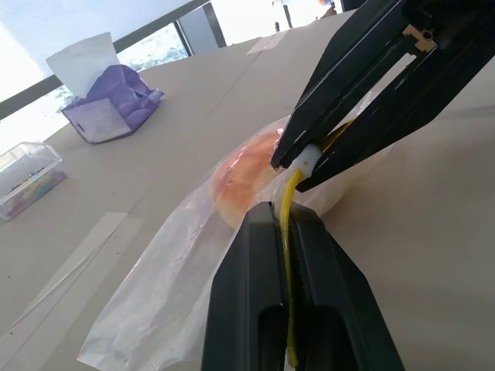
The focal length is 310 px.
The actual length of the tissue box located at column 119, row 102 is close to 12 centimetres.
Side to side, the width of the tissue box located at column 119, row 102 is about 8 centimetres.
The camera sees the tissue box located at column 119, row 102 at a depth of 41 centimetres.
